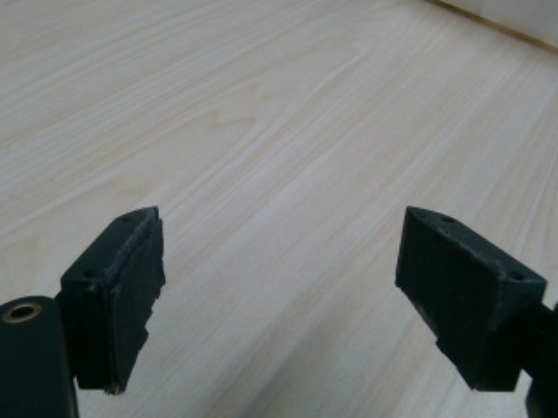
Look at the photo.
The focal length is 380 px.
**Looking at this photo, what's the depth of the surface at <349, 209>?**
It's about 0.192m away.

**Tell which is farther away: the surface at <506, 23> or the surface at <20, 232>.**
Probably the surface at <506, 23>.

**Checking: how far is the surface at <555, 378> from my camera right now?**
0.065m, roughly.

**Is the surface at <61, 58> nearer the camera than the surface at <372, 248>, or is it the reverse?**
The surface at <372, 248>.

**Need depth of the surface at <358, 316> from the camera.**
Its depth is about 0.159m.

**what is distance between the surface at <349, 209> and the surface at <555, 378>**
approx 0.130m

